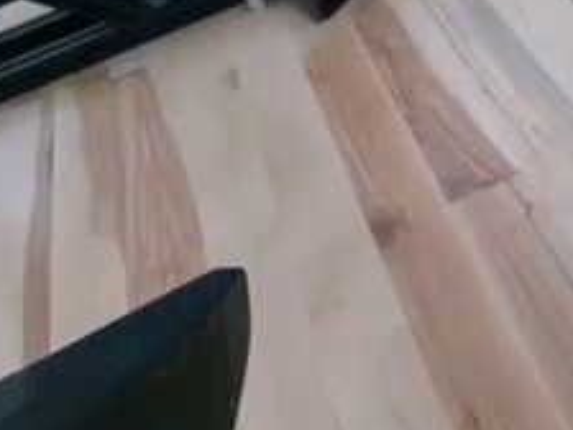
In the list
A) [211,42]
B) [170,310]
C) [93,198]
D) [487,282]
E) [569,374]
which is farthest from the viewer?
[211,42]

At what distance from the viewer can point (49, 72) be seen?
0.671 meters

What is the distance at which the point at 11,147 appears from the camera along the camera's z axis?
629mm

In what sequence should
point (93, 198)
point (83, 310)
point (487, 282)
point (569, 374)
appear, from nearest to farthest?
point (569, 374) → point (487, 282) → point (83, 310) → point (93, 198)

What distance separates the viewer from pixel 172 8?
0.653 meters

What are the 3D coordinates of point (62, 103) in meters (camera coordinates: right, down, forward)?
(-0.160, -0.083, 0.645)

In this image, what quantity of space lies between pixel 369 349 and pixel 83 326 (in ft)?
0.551

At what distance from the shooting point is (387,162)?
0.473m

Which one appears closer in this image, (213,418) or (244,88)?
(213,418)

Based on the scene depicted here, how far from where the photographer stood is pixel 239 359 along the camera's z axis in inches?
4.20

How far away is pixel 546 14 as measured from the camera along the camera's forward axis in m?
0.512

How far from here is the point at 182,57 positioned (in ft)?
2.070

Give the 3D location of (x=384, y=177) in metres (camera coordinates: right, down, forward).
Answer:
(0.057, -0.021, 0.465)

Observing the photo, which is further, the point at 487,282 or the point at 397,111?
the point at 397,111

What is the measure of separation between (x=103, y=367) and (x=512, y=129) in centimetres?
40.5

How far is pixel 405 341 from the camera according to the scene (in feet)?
1.268

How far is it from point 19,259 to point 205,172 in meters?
0.121

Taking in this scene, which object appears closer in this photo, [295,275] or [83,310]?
[295,275]

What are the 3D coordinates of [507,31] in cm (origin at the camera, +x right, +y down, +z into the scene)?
(14.2, -11.8, 51.2)

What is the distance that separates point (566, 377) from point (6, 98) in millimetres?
497

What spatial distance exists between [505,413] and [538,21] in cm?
27.6

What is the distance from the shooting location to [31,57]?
0.676m

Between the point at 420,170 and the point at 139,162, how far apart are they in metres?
0.196
